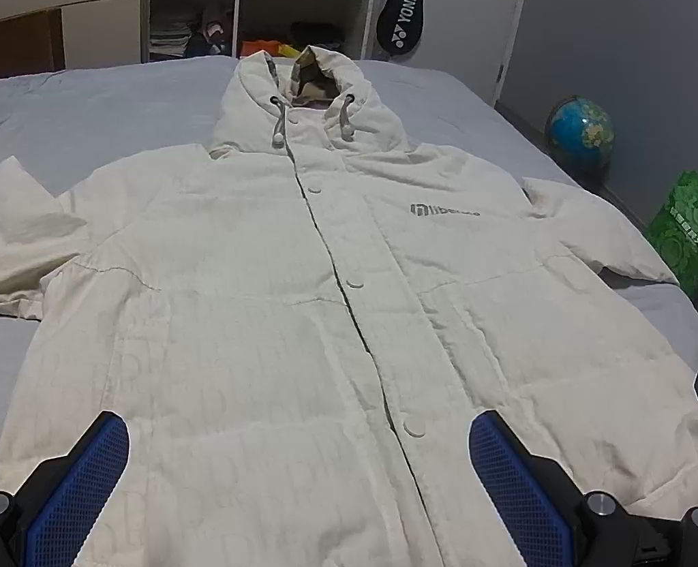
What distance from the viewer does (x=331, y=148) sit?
1.662 feet

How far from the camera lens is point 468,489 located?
0.204 m

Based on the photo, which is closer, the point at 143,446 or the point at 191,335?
the point at 143,446

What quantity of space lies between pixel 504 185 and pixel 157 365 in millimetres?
481

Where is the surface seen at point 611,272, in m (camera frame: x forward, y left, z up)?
(0.475, -0.347, 0.018)

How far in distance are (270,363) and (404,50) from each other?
213.0 cm

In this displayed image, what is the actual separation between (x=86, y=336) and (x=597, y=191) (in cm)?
193.3

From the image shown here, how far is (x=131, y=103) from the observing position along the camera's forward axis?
2.215 ft

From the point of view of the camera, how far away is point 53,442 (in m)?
0.172

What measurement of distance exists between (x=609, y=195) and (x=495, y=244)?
1576 mm

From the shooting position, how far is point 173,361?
237mm

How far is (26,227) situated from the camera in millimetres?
292

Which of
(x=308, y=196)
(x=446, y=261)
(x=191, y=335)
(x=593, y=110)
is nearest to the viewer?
(x=191, y=335)

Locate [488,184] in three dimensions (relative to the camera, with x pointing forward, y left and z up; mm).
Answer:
(527, -187, 131)

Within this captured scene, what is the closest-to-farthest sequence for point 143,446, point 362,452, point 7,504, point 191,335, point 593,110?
1. point 7,504
2. point 143,446
3. point 362,452
4. point 191,335
5. point 593,110

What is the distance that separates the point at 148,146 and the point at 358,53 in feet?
4.343

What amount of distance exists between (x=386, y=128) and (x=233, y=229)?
0.907 ft

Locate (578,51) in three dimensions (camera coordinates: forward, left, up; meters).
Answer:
(1.623, -1.171, 1.145)

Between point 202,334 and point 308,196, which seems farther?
point 308,196

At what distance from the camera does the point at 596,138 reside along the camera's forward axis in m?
1.347

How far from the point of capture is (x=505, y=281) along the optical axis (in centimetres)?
37.4

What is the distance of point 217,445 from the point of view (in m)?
0.198
